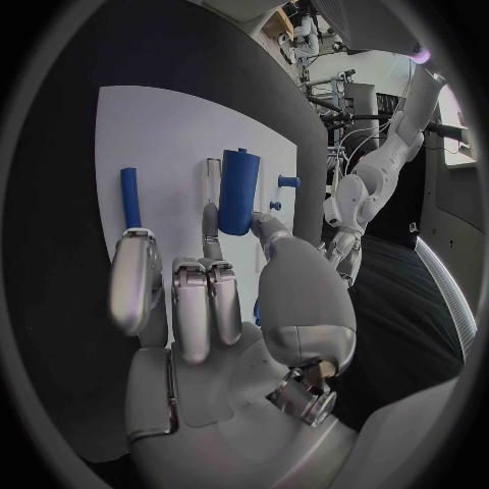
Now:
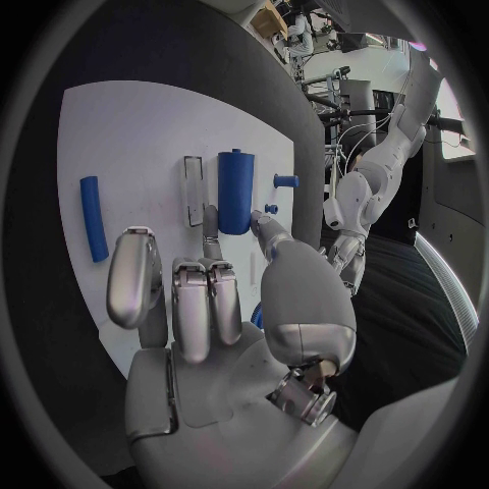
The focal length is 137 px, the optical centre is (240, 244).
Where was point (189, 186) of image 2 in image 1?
[210, 183]
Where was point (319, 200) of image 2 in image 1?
[320, 199]
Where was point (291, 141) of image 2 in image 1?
[295, 144]
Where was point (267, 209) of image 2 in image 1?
[271, 205]
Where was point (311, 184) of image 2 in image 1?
[312, 185]
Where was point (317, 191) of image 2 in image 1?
[318, 191]
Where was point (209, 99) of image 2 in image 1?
[225, 108]
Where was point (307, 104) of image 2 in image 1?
[310, 109]
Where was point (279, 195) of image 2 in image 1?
[282, 194]
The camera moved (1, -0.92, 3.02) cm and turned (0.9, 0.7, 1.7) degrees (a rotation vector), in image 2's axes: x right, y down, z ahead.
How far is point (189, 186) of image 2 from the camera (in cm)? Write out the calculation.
Match in image 1: (210, 183)
Lens distortion: too large to triangulate
Depth ≈ 12.3 cm
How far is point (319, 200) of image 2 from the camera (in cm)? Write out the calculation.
Match in image 1: (320, 199)
Lens distortion: too large to triangulate
Depth ≈ 51.8 cm
